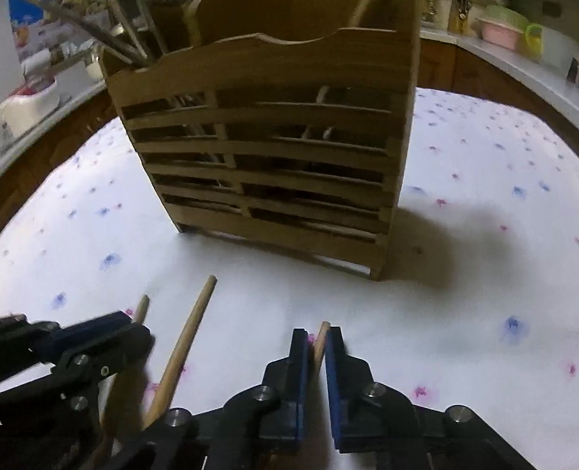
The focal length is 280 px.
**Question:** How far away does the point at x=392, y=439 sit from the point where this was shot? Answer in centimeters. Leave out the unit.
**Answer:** 5.4

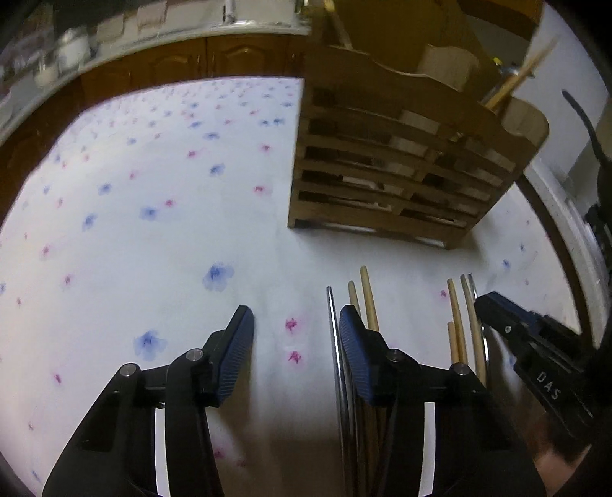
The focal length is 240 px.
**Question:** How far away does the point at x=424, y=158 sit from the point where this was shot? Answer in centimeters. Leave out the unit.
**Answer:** 10.1

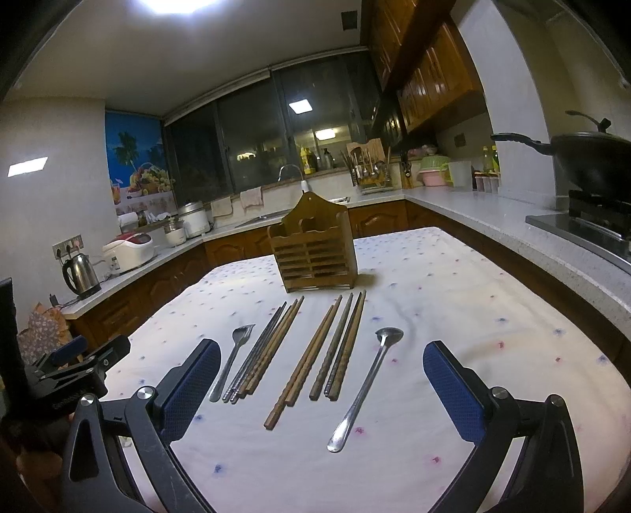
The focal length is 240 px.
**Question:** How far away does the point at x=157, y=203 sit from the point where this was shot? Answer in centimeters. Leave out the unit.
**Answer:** 191.7

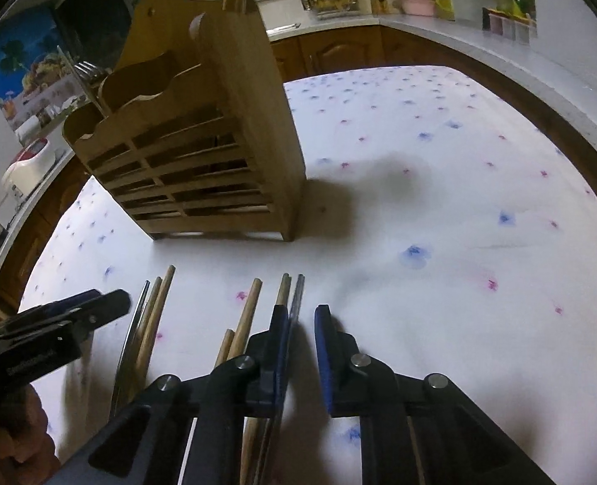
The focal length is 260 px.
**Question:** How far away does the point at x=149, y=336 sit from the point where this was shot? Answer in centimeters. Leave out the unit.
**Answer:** 14.4

